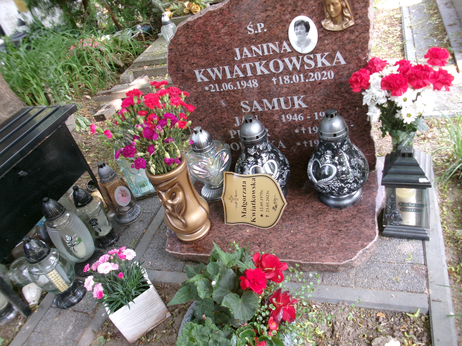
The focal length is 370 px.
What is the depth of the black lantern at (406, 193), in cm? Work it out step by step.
Endpoints: (408, 146), (404, 238)
True size: about 29.1 cm
Size in the image = sqrt((408 - 404)^2 + (238 - 146)^2) = 92 px
Depth = focal length * true size / size in the image = 370 * 29.1 / 92 = 117.0 cm
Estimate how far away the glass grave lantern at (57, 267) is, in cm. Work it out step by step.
Endpoints: (22, 239), (79, 301)
True size: about 28.5 cm
Size in the image = sqrt((79 - 22)^2 + (301 - 239)^2) = 84 px
Depth = focal length * true size / size in the image = 370 * 28.5 / 84 = 125.5 cm
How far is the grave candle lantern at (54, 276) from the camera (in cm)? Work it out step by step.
Endpoints: (22, 238), (80, 300)
True size: about 28.8 cm
Size in the image = sqrt((80 - 22)^2 + (300 - 238)^2) = 85 px
Depth = focal length * true size / size in the image = 370 * 28.8 / 85 = 125.4 cm
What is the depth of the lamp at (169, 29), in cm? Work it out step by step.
Endpoints: (167, 16), (167, 42)
True size: about 23.2 cm
Size in the image = 42 - 16 = 26 px
Depth = focal length * true size / size in the image = 370 * 23.2 / 26 = 330.2 cm
